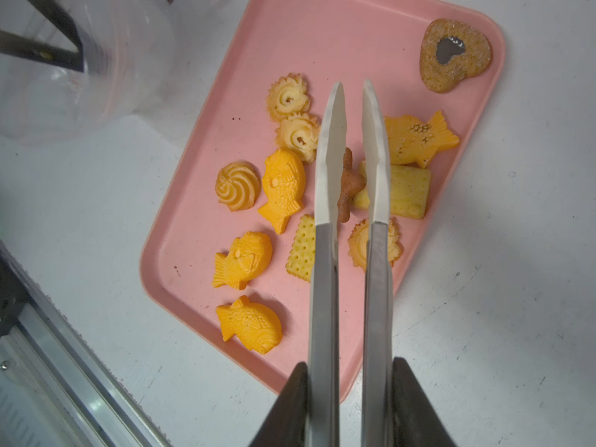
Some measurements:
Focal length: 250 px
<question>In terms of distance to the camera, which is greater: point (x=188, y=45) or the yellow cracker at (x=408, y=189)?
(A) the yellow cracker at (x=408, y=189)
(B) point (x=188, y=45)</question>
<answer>B</answer>
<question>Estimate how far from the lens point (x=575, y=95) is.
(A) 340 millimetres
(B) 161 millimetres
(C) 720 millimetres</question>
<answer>B</answer>
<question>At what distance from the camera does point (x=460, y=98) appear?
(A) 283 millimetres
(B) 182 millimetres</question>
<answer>B</answer>
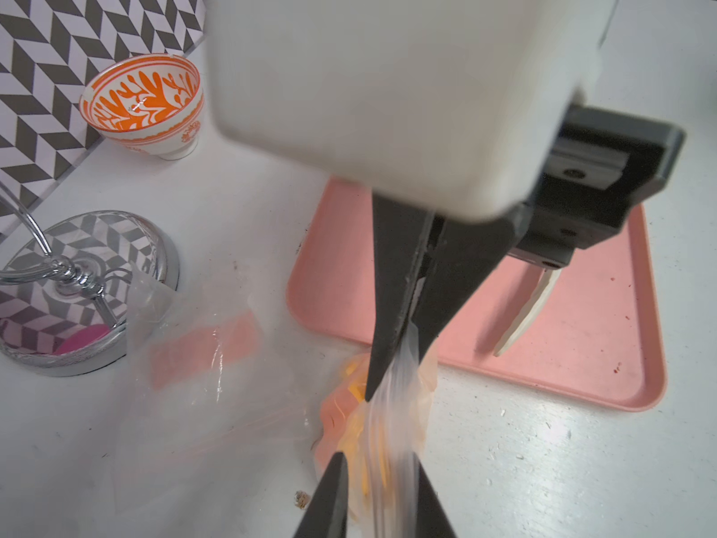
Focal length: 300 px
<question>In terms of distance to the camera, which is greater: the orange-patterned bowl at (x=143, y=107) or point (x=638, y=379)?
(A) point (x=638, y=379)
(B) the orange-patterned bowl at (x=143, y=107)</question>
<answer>B</answer>
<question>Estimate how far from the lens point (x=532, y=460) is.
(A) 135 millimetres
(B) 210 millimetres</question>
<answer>B</answer>
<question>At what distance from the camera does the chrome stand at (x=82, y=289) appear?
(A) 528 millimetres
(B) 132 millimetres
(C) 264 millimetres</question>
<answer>C</answer>
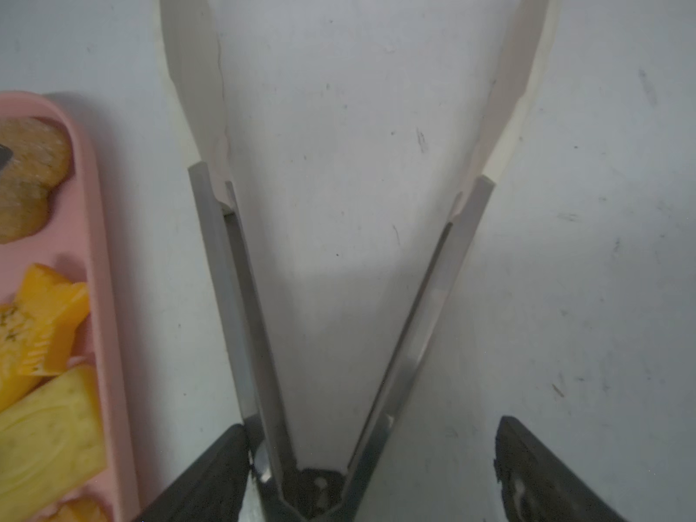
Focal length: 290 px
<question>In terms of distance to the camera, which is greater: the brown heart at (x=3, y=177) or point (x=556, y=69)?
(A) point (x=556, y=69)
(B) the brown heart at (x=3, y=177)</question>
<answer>A</answer>
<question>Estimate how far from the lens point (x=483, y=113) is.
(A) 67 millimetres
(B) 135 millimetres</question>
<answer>B</answer>
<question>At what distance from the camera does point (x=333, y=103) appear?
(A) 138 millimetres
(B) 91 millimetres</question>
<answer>A</answer>
